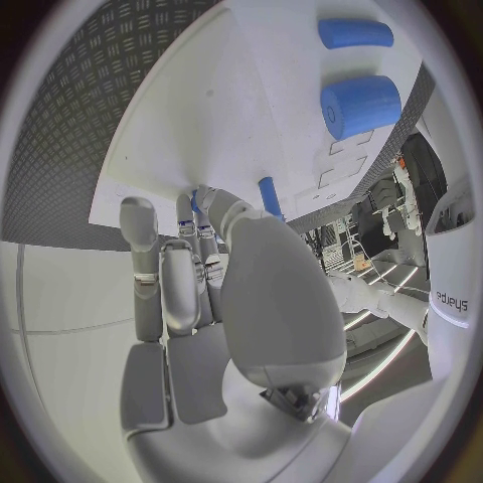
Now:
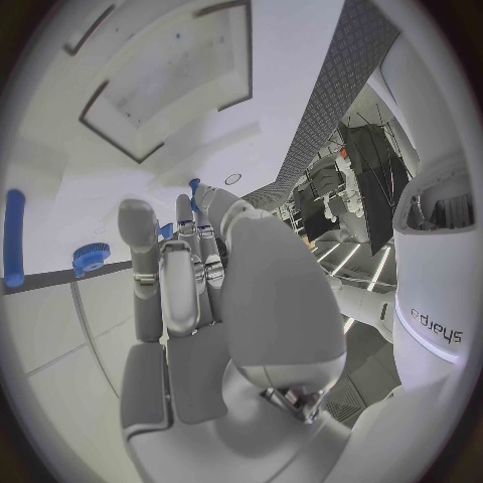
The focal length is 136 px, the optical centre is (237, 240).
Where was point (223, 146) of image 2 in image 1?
[336, 180]
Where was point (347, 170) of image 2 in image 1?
[406, 182]
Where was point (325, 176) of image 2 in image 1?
[384, 188]
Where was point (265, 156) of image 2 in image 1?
[349, 184]
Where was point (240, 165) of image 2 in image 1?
[337, 188]
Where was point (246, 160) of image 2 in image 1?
[340, 186]
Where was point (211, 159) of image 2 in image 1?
[329, 186]
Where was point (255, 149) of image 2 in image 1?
[346, 181]
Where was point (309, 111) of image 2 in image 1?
[373, 161]
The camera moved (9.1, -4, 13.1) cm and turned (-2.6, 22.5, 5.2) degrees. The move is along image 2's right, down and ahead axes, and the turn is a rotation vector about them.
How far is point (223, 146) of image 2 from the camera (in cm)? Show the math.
Match in image 1: (336, 180)
Lens distortion: too large to triangulate
Depth ≈ 10.5 cm
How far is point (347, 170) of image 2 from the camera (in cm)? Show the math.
Match in image 1: (406, 182)
Lens distortion: too large to triangulate
Depth ≈ 178.6 cm
